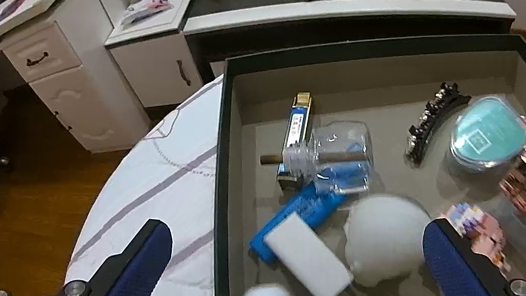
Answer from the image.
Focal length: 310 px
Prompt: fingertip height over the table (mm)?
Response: Approximately 83mm

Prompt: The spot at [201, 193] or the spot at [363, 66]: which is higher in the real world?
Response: The spot at [363, 66]

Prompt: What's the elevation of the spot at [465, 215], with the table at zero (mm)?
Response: Approximately 22mm

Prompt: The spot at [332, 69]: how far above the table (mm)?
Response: Approximately 34mm

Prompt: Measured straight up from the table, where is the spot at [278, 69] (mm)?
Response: Approximately 41mm

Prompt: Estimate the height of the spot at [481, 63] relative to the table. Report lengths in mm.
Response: Approximately 27mm

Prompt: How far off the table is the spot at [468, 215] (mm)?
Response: Approximately 23mm

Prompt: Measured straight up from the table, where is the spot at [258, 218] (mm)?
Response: Approximately 0mm

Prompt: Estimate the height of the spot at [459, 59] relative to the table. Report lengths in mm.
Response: Approximately 31mm

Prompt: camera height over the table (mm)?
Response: Approximately 207mm

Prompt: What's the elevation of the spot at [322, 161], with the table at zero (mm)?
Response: Approximately 31mm

